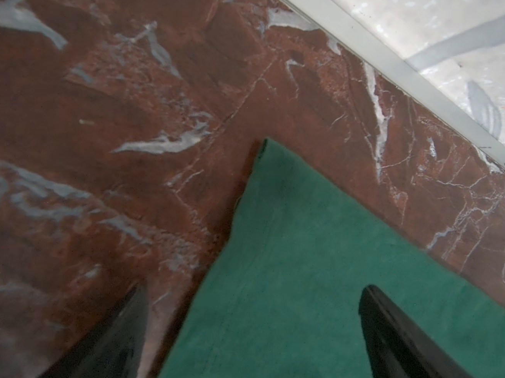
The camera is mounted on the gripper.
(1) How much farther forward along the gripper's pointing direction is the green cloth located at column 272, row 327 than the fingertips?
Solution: 1.3 cm
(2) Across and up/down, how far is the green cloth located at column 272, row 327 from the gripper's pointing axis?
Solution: right by 0.9 cm / down by 3.5 cm
